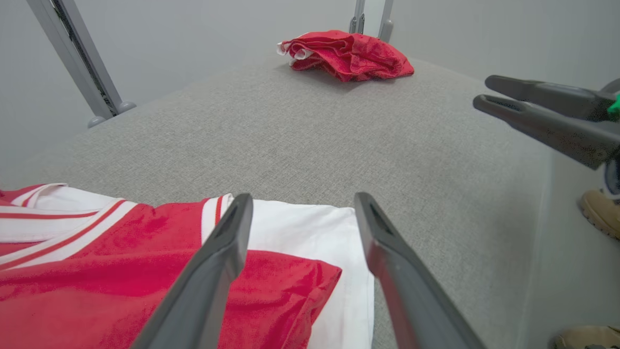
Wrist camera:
### distance from camera to the point at <479, 209>? Report lengths in centimeters.
24.4 centimeters

### distance from camera to the point at <71, 117>? Report lengths in centimeters.
50.9 centimeters

### distance from camera to the point at <127, 214>? Report lengths in centimeters.
18.0 centimeters

### distance from camera to the point at <380, 25>? Report lengths in centimeters.
108.0 centimeters

